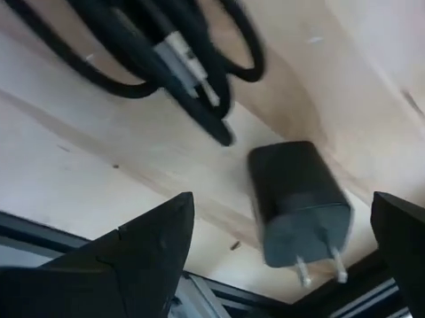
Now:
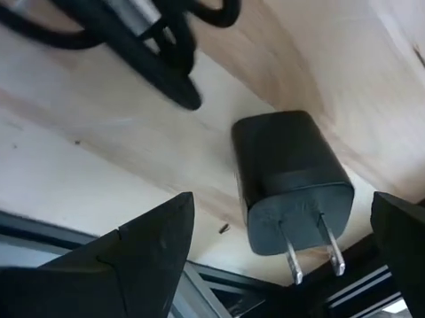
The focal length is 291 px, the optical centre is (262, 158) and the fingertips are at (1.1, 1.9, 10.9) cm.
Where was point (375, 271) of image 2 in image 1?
[381, 285]
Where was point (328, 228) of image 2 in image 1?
[332, 244]
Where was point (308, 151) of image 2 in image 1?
[313, 175]
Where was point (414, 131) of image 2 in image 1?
[406, 158]
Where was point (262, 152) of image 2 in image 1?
[275, 177]
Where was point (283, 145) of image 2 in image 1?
[292, 171]
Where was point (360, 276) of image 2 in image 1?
[365, 291]
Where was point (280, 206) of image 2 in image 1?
[290, 223]
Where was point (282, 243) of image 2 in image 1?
[292, 256]
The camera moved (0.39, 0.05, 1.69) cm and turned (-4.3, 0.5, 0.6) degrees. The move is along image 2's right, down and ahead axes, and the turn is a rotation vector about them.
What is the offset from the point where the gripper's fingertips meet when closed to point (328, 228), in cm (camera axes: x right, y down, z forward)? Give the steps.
In image 1: (332, 244)
Lens distortion: small
Without the rotation = (332, 244) rotated by (4.3, -0.5, -0.6) degrees = (329, 220)
Shift in y = 220 - 228 = -8 px, too small to triangulate
Depth by eye ~ 9.0 cm
Right of the camera = (x - centre x) * depth / focal length = (328 - 262) * 9.0 / 291 = 2.0 cm
Down from the camera = (y - centre y) * depth / focal length = (228 - 158) * 9.0 / 291 = 2.2 cm
From the fingertips = (right, down, depth) - fingertips = (2.0, 2.2, 9.0) - (1.1, 1.9, 10.9) = (0.9, 0.3, -1.9) cm
Is that point where the fingertips would close? yes
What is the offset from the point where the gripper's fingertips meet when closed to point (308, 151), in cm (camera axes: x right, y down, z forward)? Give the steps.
In image 1: (313, 175)
Lens distortion: small
Without the rotation = (313, 175) rotated by (4.3, -0.5, -0.6) degrees = (310, 153)
Shift in x = 310 - 308 = 2 px, too small to triangulate
Depth by eye ~ 9.1 cm
Right of the camera = (x - centre x) * depth / focal length = (308 - 262) * 9.1 / 291 = 1.4 cm
Down from the camera = (y - centre y) * depth / focal length = (151 - 158) * 9.1 / 291 = -0.2 cm
From the fingertips = (right, down, depth) - fingertips = (1.4, -0.2, 9.1) - (1.1, 1.9, 10.9) = (0.3, -2.1, -1.8) cm
Is that point where the fingertips would close? no
